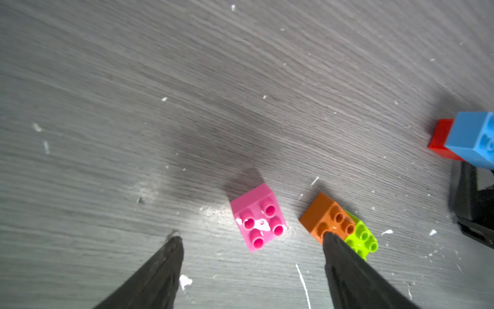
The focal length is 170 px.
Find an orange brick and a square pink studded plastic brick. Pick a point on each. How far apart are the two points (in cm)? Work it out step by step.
Orange brick: pixel (325, 218), depth ≈ 13.4 cm
Square pink studded plastic brick: pixel (258, 215), depth ≈ 11.7 cm
Gap in the image plane ≈ 5.3 cm
Depth gap = 13.4 − 11.7 = 1.7 cm
Distance = √(gap in the image plane² + depth gap²) = √(5.3² + 1.7²) = 5.6 cm
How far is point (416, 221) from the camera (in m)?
0.192
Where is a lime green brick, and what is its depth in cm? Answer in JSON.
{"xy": [362, 241], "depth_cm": 14.9}
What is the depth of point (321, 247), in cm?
16.1
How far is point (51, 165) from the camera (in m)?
0.099
